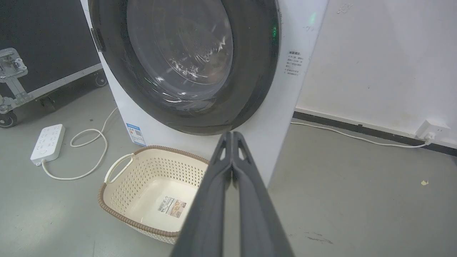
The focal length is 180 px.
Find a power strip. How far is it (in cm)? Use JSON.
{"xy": [46, 149], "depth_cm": 72.5}
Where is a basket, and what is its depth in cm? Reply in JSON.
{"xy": [146, 196], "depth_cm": 60.3}
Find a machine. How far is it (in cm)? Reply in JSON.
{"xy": [205, 59], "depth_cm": 45.8}
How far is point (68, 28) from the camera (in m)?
0.910
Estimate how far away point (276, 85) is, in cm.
38.5
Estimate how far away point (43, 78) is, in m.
0.856
